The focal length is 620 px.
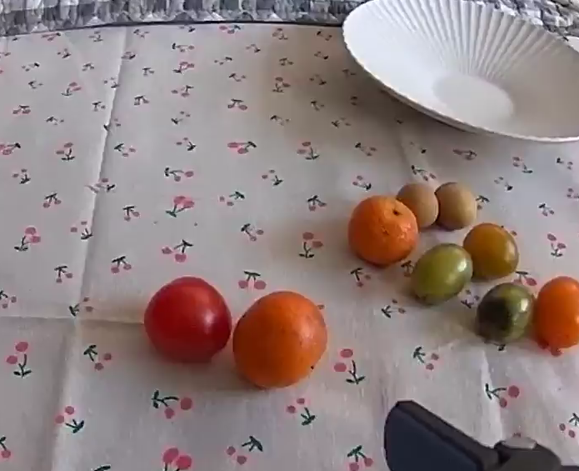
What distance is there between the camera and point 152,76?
0.457m

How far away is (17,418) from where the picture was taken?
0.248m

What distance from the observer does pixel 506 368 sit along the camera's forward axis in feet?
0.955

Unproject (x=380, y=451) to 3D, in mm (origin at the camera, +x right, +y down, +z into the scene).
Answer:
(42, 93, 257)

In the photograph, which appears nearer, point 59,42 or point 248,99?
point 248,99

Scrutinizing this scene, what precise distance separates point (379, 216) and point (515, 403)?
0.385 feet

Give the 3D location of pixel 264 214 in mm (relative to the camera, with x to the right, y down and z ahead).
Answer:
(-14, -12, 359)

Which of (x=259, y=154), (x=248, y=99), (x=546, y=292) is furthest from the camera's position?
(x=248, y=99)

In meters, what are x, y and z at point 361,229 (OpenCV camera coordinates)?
(0.038, -0.003, 0.324)

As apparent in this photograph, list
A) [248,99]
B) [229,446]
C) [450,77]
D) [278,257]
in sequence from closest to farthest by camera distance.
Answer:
[229,446], [278,257], [248,99], [450,77]

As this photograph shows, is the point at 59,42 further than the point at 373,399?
Yes

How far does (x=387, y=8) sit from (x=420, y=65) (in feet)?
0.194

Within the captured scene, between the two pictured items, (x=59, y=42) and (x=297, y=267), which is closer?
(x=297, y=267)

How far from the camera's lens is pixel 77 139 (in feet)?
1.287

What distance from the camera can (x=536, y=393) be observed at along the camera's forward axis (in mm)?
280

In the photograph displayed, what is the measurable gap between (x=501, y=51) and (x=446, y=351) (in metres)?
0.315

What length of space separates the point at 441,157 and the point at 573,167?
10.7 centimetres

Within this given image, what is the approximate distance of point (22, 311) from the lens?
288 mm

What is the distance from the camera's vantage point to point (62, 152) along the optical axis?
38.3 centimetres

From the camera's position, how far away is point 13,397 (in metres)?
0.255

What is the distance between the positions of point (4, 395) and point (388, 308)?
19.2 centimetres

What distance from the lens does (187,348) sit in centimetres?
26.8
